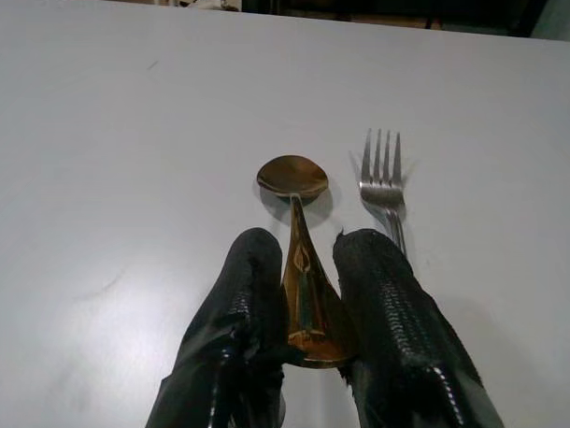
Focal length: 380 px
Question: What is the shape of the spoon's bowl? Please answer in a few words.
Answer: A rounded oval.

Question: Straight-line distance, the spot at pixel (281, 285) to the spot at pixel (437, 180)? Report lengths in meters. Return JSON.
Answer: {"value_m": 0.172}

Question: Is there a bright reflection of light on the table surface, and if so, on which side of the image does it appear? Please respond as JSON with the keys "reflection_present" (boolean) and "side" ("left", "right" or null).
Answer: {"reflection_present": true, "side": "left"}

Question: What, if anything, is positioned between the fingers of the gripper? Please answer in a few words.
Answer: The handle of a gold spoon.

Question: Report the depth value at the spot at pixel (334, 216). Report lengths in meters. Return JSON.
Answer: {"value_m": 0.209}

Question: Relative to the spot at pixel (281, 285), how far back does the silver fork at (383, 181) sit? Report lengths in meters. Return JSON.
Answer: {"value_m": 0.139}

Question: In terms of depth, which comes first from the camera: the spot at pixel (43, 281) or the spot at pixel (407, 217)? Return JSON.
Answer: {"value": "spot at pixel (43, 281)"}

